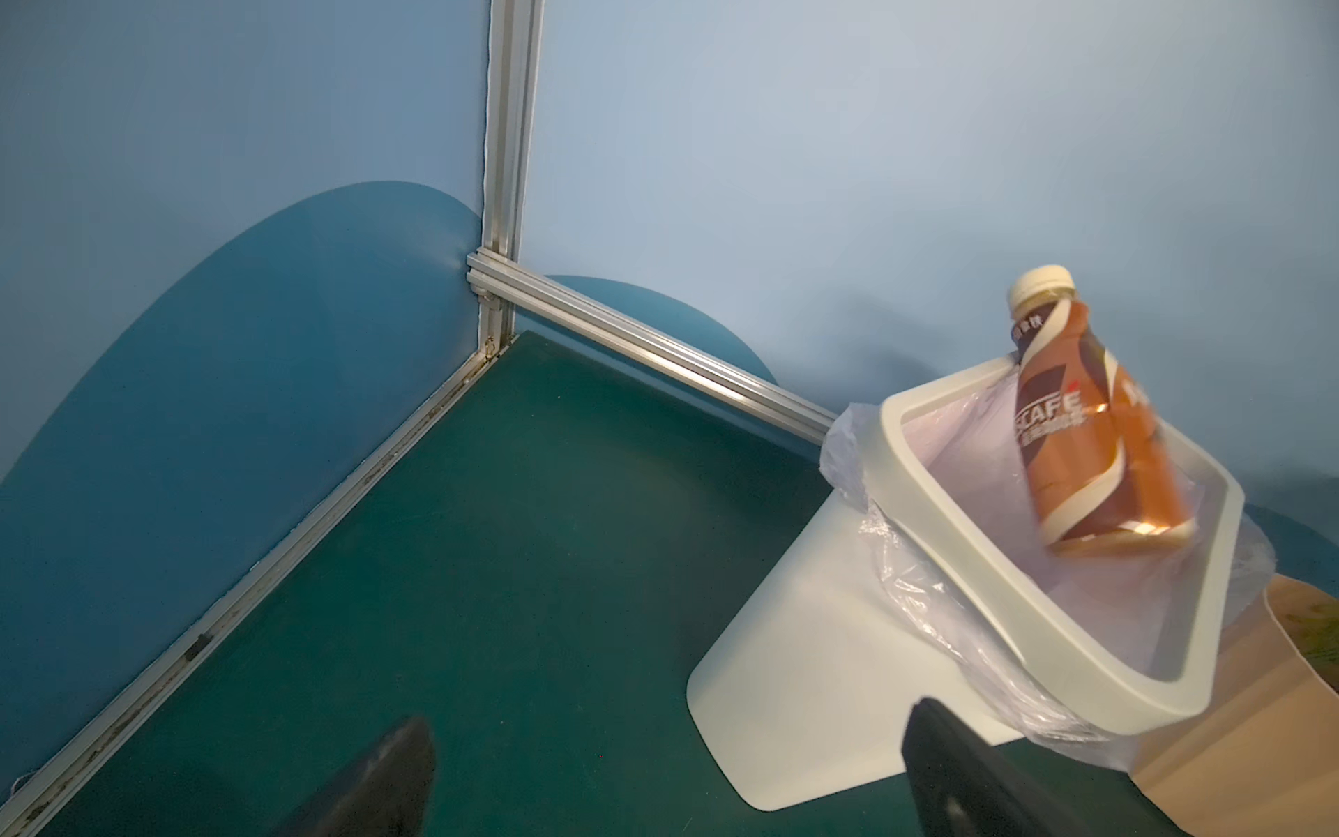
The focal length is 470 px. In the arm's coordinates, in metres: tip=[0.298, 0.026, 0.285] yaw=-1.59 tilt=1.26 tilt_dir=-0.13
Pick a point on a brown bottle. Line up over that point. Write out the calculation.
Brown bottle: at (1109, 503)
Where the gripper would land: below the image
Offset right in the image ≈ 0.221 m
Offset up in the image ≈ 0.103 m
Image right, in the arm's axes = (cos(yaw), sin(yaw)) = (cos(-1.59), sin(-1.59)) = (-0.019, -1.000)
Image up, in the arm's axes = (-sin(yaw), cos(yaw)) = (1.000, -0.019)
Move = offset right × image right + offset up × image up = 0.221 × (-0.019, -1.000) + 0.103 × (1.000, -0.019) = (0.099, -0.223) m
New position = tip + move = (0.298, 0.026) + (0.099, -0.223) = (0.397, -0.197) m
Length of the move = √(0.099² + (-0.223)²) = 0.244 m
Lined up already (within 0.02 m)? 0.244 ≥ 0.02, so no
